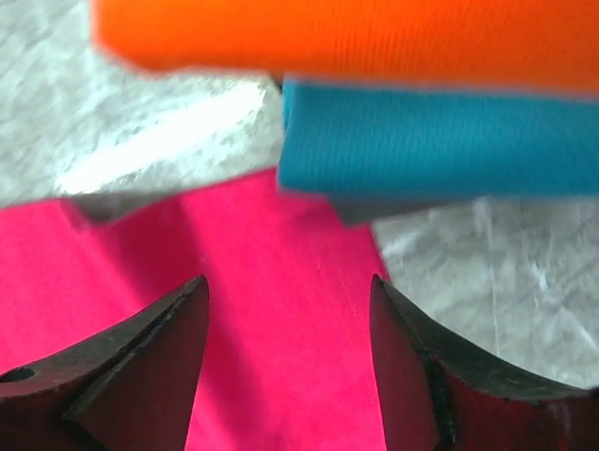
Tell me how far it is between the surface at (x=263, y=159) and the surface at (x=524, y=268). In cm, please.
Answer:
~9.9 cm.
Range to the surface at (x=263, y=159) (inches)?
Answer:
~6.8 in.
